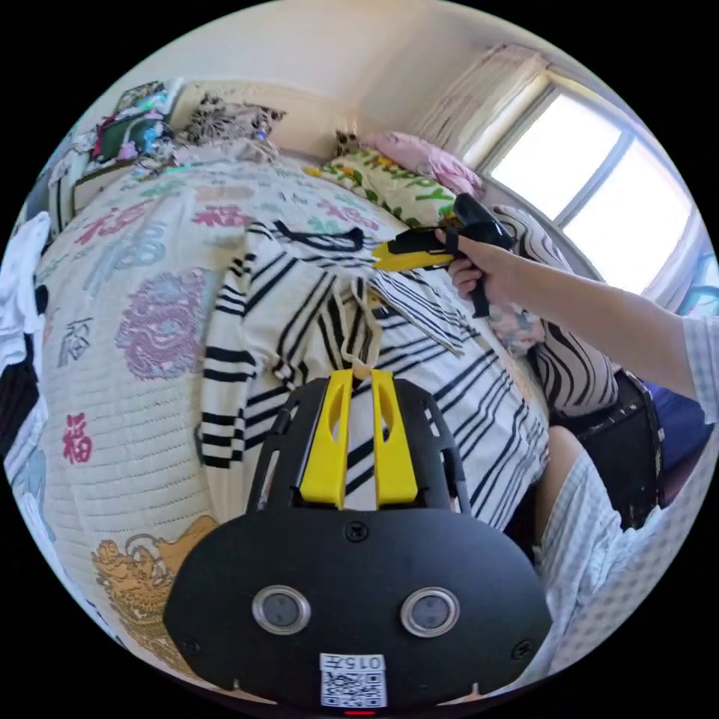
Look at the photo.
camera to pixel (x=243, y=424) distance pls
136 millimeters
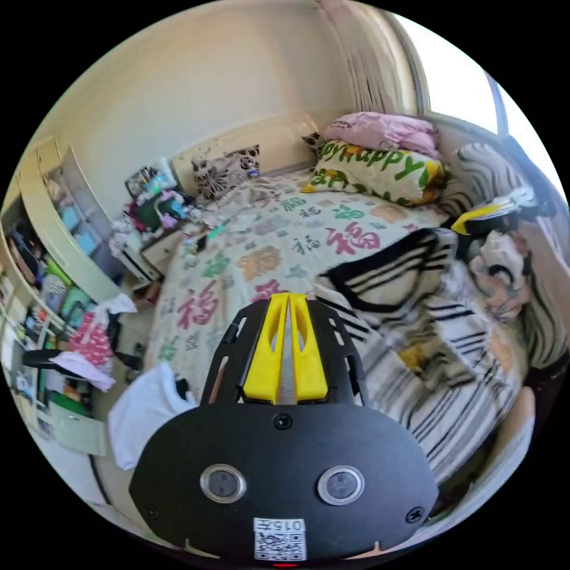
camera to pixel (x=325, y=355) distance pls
74 millimeters
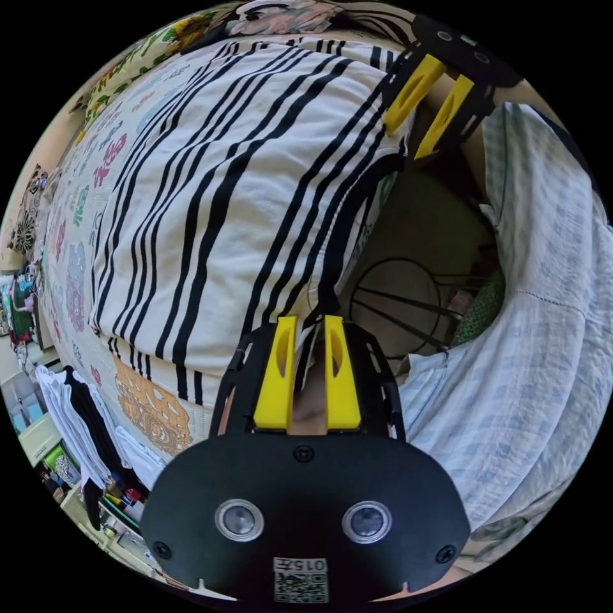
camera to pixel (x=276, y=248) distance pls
126 millimeters
